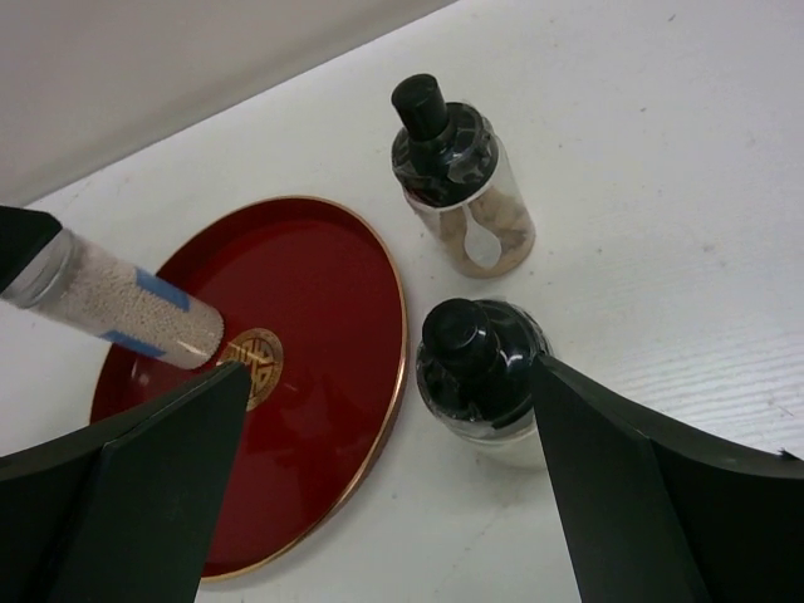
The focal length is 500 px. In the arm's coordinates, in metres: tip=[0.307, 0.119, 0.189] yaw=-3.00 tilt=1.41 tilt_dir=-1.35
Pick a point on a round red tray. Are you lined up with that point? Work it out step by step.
Round red tray: pixel (299, 277)
Spot straight below the gripper: (464, 426)
Offset right in the picture ≈ -0.167 m
Offset up in the picture ≈ 0.172 m
Picture right, in the arm's axes = (cos(yaw), sin(yaw)) = (cos(-3.00), sin(-3.00)) = (-0.990, -0.141)
Picture up, in the arm's axes = (-sin(yaw), cos(yaw)) = (0.141, -0.990)
Move = offset right × picture right + offset up × picture up = -0.167 × (-0.990, -0.141) + 0.172 × (0.141, -0.990) = (0.190, -0.147) m
New position = tip + move = (0.307, 0.119) + (0.190, -0.147) = (0.497, -0.028) m
Length of the move = √(0.190² + (-0.147)²) = 0.240 m
Lined up (within 0.02 m)? 0.240 ≥ 0.02, so no
